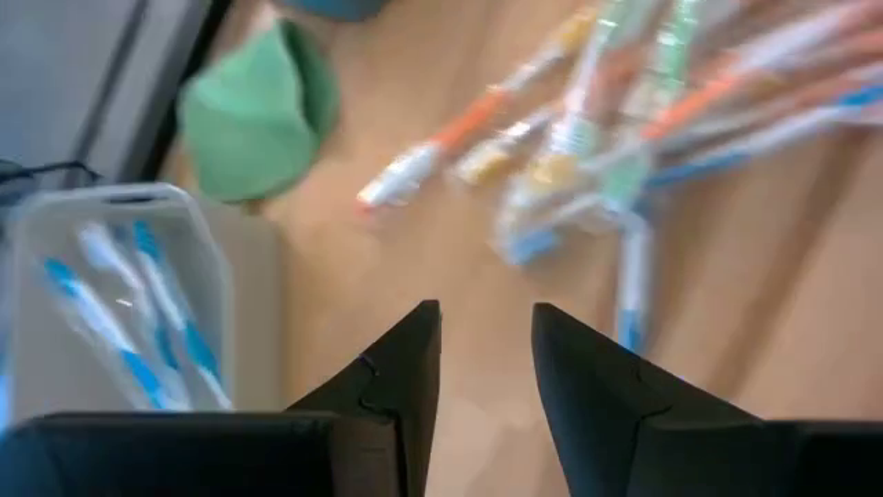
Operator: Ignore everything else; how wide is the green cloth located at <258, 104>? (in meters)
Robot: 0.111
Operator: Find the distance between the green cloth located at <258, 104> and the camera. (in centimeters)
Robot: 29.5
